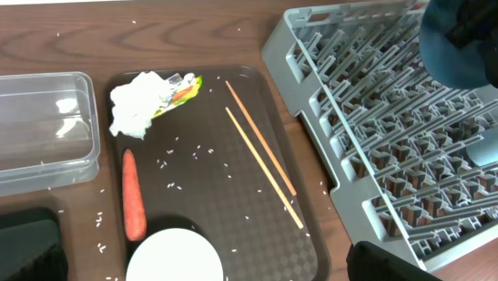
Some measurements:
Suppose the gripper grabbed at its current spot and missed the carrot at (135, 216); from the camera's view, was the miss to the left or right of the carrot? right
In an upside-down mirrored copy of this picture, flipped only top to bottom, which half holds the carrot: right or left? left
